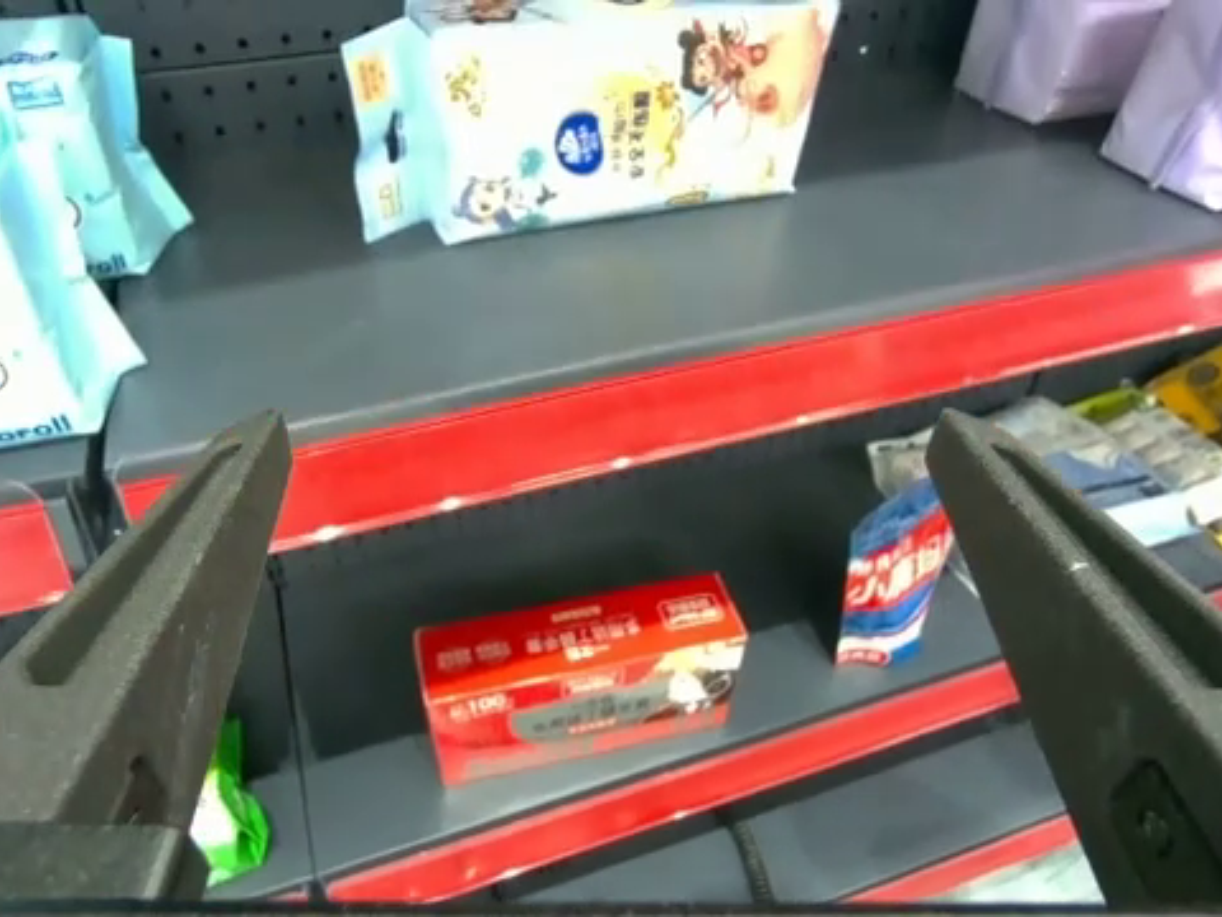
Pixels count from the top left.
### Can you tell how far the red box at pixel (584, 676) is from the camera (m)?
About 0.601 meters from the camera.

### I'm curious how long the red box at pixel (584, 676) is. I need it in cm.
Best guess, 23.6 centimeters.

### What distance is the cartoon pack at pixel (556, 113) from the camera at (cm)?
Looks like 41.0 centimeters.

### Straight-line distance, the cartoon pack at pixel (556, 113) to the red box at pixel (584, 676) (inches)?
About 14.8 inches.

